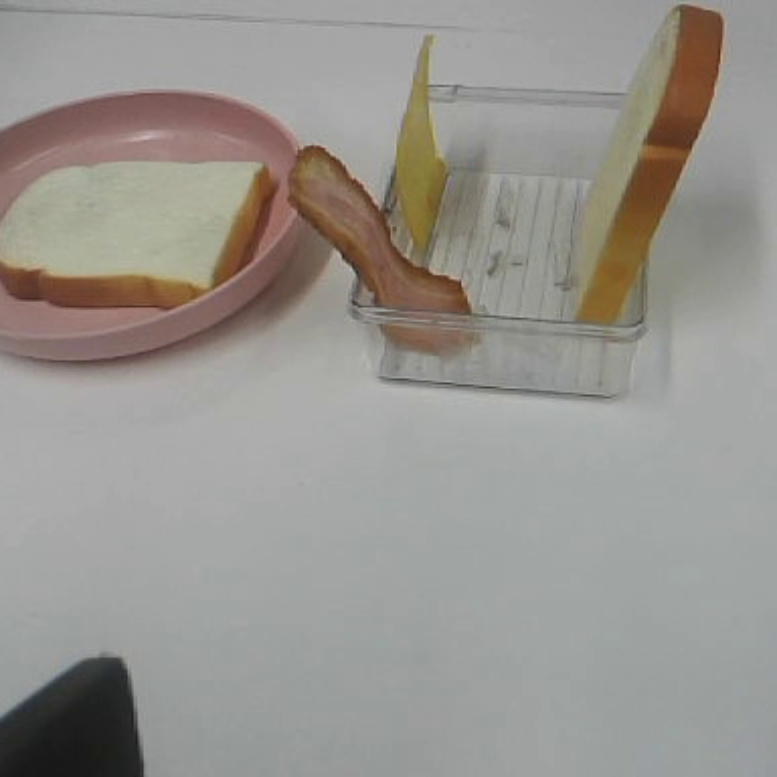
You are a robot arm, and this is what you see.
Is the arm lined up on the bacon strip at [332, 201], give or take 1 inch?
no
